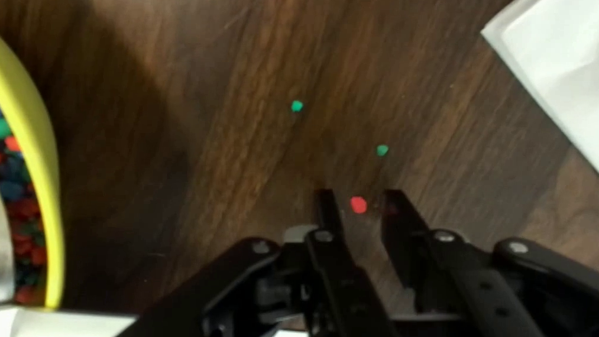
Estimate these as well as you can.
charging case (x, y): charging case not visible
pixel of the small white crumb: small white crumb not visible
